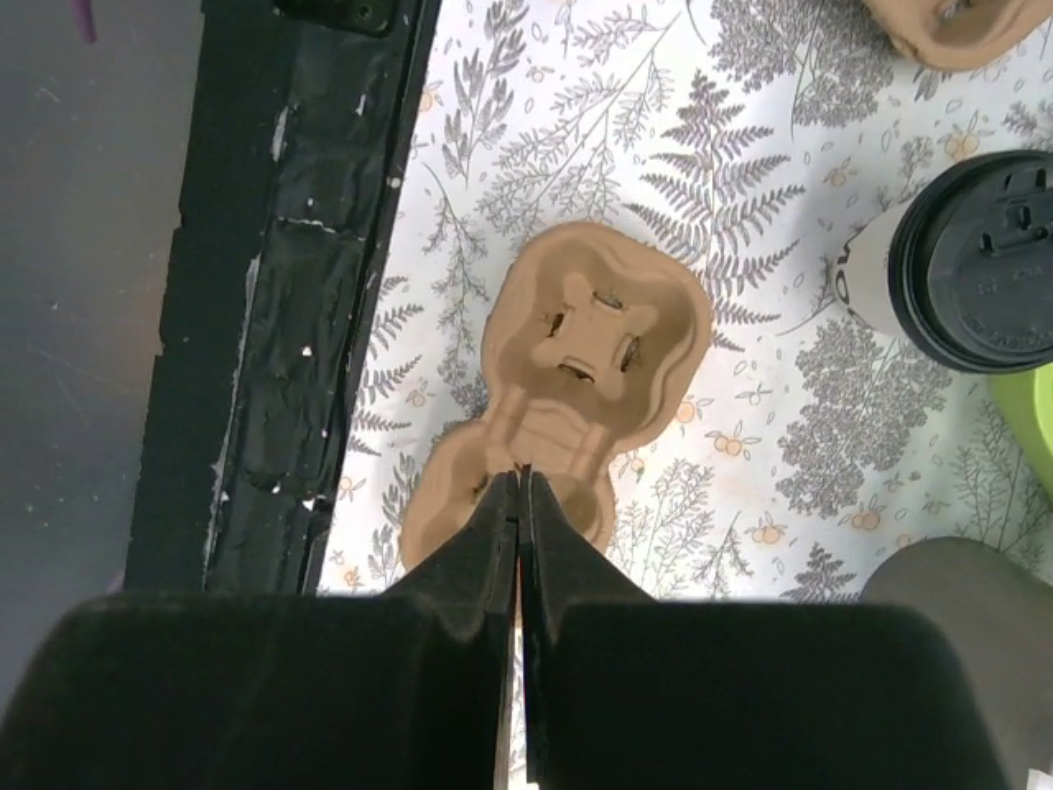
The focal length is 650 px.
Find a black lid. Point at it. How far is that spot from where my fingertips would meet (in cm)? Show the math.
Where the fingertips would meet: at (521, 485), depth ≈ 14.9 cm
Black lid: at (971, 255), depth ≈ 25.3 cm
Ahead = object depth − fingertip depth = 25.3 − 14.9 = 10.4 cm
Right of the fingertips ≈ 17.8 cm
Down from the fingertips ≈ -7.7 cm
Straight-line distance = √(ahead² + right² + down²) = √(10.4² + 17.8² + (-7.7)²) = 22.0 cm
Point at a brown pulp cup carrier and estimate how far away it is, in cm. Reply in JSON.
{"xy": [598, 333], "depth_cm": 36.1}
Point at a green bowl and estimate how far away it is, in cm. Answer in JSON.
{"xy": [1022, 394], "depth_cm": 31.0}
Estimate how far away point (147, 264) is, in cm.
39.7
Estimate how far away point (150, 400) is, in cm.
41.2
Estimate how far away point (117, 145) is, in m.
0.387
